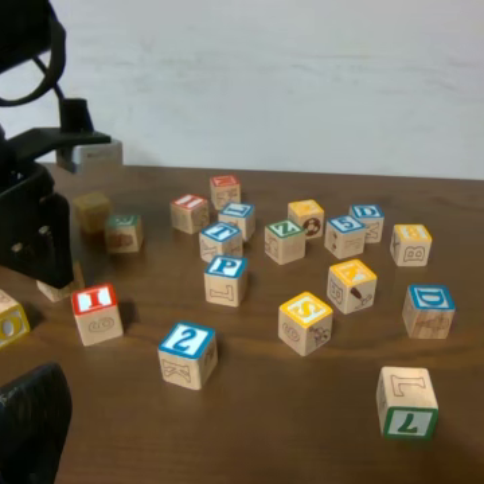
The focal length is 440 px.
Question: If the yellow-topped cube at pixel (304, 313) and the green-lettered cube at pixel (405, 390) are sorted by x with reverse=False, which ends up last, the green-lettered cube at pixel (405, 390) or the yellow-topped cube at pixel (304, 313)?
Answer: The green-lettered cube.

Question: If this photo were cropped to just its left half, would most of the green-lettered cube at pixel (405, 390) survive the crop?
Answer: No.

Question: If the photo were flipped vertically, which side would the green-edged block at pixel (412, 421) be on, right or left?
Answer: Right.

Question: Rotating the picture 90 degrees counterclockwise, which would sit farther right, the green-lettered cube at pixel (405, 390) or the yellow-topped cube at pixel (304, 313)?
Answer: The green-lettered cube.

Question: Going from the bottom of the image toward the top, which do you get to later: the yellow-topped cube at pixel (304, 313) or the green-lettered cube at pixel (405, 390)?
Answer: The yellow-topped cube.

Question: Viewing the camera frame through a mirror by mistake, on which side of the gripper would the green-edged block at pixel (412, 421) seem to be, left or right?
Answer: Left.

